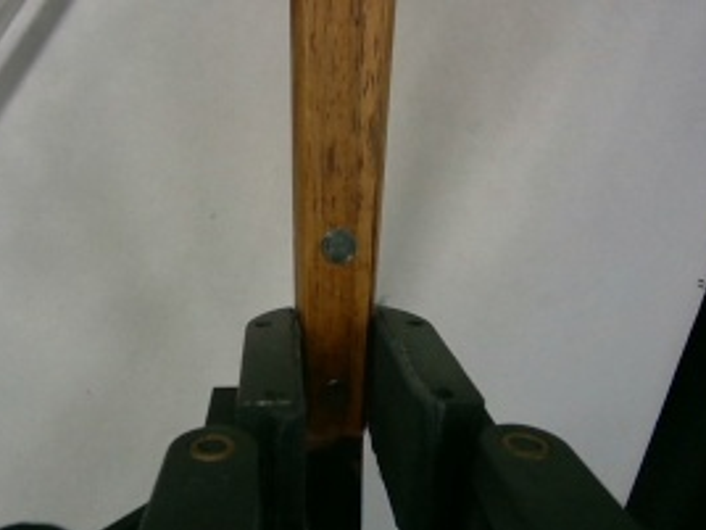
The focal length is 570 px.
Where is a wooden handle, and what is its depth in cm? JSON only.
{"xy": [338, 27], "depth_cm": 7.4}
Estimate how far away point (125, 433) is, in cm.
15.8
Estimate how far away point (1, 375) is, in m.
0.159
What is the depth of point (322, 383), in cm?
9.3
